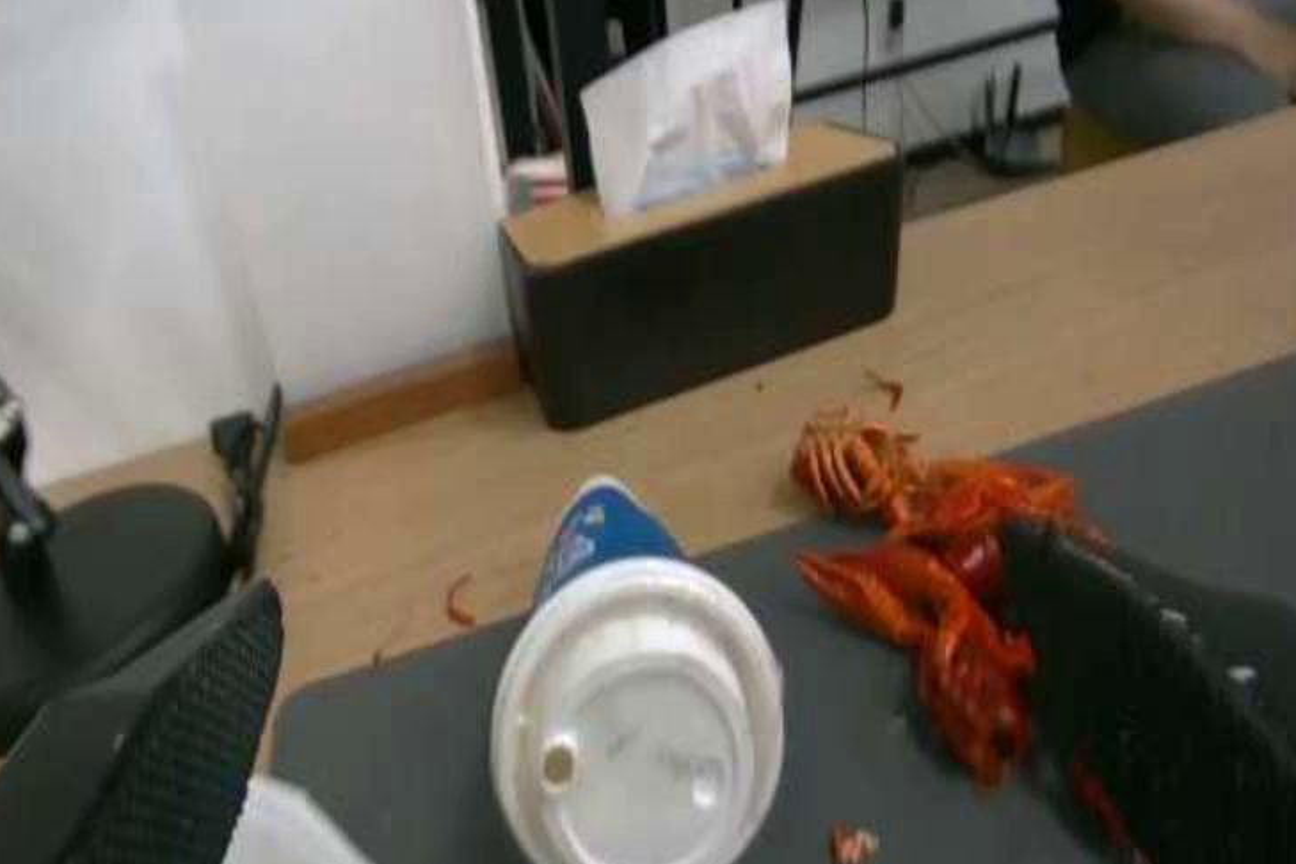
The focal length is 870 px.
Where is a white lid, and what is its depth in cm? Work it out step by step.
Location: (635, 726)
Edges: (493, 733), (781, 733)
Apparent span = 781 - 493 = 288 px
Physical span ≈ 9.0 cm
Depth = focal length · physical span / apparent span = 870 · 9.0 / 288 = 27.2 cm
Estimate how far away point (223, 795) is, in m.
0.100
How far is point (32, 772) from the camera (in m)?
0.081
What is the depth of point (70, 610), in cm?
45.5
